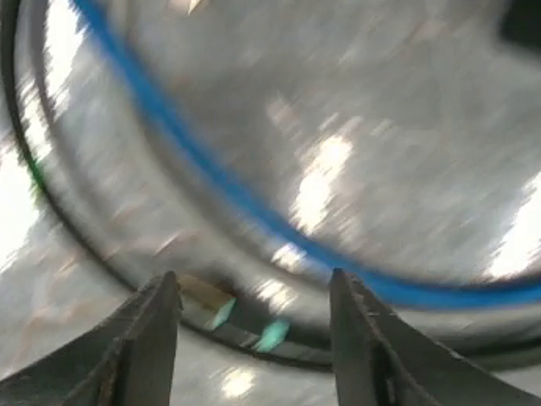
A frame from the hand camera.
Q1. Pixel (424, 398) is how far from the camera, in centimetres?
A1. 7.5 cm

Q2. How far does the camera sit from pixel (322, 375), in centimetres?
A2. 21.8 cm

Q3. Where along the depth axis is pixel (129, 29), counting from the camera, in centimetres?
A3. 17.7 cm

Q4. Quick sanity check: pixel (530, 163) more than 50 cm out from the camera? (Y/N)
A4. N

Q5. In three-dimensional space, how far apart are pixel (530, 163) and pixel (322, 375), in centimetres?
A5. 10.2 cm

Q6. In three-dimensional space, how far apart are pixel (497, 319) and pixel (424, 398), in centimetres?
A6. 16.2 cm

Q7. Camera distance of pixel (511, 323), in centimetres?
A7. 22.4 cm

